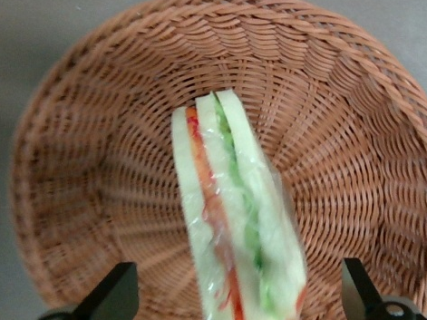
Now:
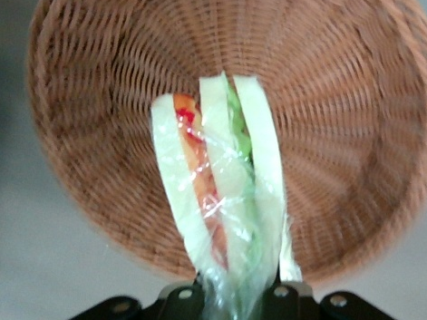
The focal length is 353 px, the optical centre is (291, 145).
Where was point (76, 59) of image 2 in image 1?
[62, 169]
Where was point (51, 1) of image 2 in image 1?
[34, 113]
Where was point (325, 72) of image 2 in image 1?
[321, 145]
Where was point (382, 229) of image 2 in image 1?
hidden
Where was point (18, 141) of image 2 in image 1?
out of view
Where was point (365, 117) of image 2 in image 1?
[369, 184]
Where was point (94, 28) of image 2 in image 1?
[80, 135]
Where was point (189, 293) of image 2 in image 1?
on the gripper
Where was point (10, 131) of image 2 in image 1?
out of view
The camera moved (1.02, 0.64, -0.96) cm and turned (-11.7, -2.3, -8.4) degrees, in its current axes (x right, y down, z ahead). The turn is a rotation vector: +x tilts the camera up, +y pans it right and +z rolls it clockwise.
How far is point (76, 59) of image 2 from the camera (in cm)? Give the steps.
In image 1: (62, 169)
Lens distortion: small
Corrected for the turn = (62, 169) rotated by (11.7, 2.3, 8.4) degrees = (82, 65)
Shift in x = 82 - 76 = 6 px, too small to triangulate
Depth ≈ 25.1 cm
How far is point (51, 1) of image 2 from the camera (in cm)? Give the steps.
In image 1: (34, 113)
Lens distortion: small
Corrected for the turn = (34, 113) rotated by (11.7, 2.3, 8.4) degrees = (56, 2)
Shift in x = 56 - 51 = 5 px, too small to triangulate
Depth ≈ 21.8 cm
